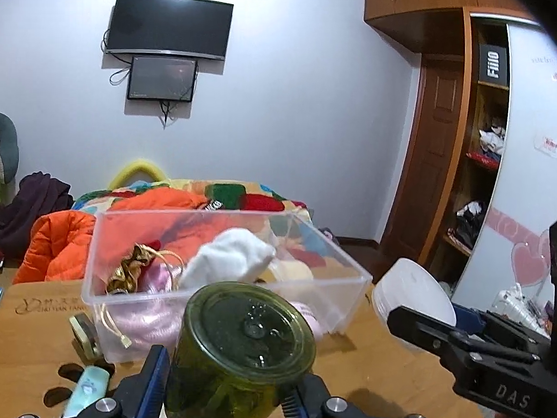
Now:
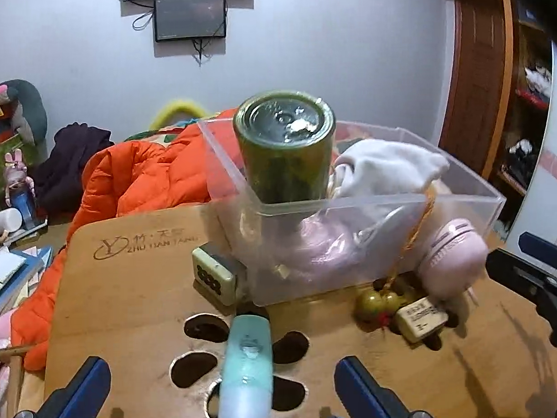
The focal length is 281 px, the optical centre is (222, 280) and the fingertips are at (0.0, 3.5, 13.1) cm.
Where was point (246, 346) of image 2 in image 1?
[85, 386]
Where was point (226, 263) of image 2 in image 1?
[87, 330]
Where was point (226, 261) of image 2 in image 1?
[88, 328]
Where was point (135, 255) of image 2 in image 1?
[42, 314]
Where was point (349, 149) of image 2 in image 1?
[215, 238]
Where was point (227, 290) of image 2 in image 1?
[85, 348]
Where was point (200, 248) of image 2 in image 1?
[75, 316]
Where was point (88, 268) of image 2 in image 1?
[10, 319]
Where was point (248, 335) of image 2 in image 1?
[89, 379]
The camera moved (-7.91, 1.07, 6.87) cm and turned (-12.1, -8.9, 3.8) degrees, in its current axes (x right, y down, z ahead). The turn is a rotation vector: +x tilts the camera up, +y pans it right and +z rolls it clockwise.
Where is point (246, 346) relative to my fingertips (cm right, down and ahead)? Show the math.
Match in image 1: (85, 386)
Lens distortion: too large to triangulate
Depth by eye ≈ 13.7 cm
Right of the camera = (x - centre x) × depth / focal length = (246 - 222) × 13.7 / 281 = 1.2 cm
Down from the camera = (y - centre y) × depth / focal length = (346 - 280) × 13.7 / 281 = 3.2 cm
From the fingertips = (right, down, depth) - fingertips = (1.2, 3.2, 13.7) - (0.0, 3.5, 13.1) = (1.2, -0.3, 0.6) cm
Between the fingers? maybe
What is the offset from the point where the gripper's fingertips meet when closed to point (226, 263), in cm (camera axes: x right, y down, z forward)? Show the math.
Match in image 1: (87, 330)
Lens distortion: too large to triangulate
Depth by eye ≈ 16.1 cm
Right of the camera = (x - centre x) × depth / focal length = (226 - 222) × 16.1 / 281 = 0.2 cm
Down from the camera = (y - centre y) × depth / focal length = (263 - 280) × 16.1 / 281 = -1.0 cm
From the fingertips = (right, down, depth) - fingertips = (0.2, -1.0, 16.1) - (0.0, 3.5, 13.1) = (0.2, -4.5, 3.0) cm
Between the fingers? no
